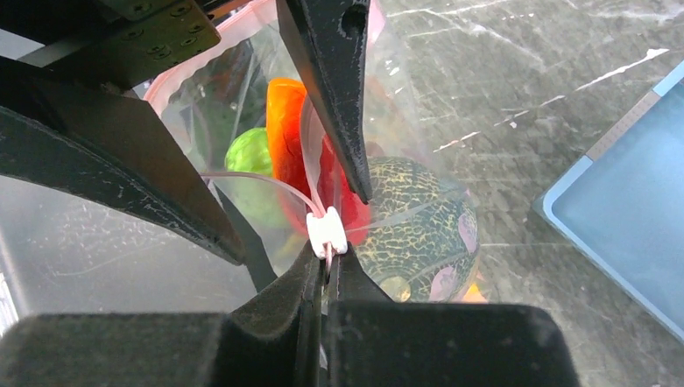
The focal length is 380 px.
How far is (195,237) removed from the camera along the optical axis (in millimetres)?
129

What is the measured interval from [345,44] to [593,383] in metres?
0.50

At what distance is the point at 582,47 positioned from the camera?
42.6 centimetres

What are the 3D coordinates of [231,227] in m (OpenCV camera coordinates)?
(-0.044, 0.013, 0.151)

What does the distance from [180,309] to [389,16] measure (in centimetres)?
47.7

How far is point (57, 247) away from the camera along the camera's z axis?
56.8 cm

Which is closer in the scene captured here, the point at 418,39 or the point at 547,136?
the point at 547,136

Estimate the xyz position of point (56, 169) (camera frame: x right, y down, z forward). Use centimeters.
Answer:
(-6.7, -0.6, 9.0)

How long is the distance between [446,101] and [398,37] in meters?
0.10

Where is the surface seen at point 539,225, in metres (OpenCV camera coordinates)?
(0.228, 0.037, 0.435)

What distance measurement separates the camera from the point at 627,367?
416 mm

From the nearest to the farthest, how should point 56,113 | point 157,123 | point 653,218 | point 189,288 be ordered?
point 56,113, point 157,123, point 653,218, point 189,288

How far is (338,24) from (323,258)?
6.7 cm

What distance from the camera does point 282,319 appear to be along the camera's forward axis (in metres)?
0.07

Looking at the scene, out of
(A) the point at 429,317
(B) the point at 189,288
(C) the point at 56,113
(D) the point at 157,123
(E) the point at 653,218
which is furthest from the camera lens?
(B) the point at 189,288

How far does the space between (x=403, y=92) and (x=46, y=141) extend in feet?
1.39

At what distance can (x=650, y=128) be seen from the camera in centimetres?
41.1

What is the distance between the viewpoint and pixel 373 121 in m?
0.46

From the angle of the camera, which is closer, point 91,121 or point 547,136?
point 91,121

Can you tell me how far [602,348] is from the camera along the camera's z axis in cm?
42.1

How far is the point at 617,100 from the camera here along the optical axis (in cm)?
41.8

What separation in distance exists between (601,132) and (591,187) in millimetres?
63
